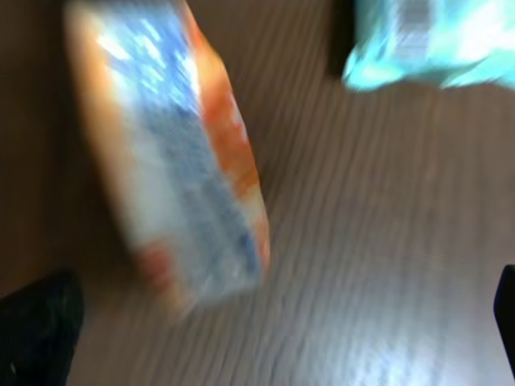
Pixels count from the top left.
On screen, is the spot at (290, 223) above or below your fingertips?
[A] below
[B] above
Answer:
[B]
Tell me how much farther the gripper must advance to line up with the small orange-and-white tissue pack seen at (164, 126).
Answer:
2.4 centimetres.
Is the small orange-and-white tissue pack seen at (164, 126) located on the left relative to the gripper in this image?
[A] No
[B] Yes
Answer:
[B]
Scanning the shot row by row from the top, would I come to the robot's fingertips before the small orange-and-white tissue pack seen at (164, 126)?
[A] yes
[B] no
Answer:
[B]
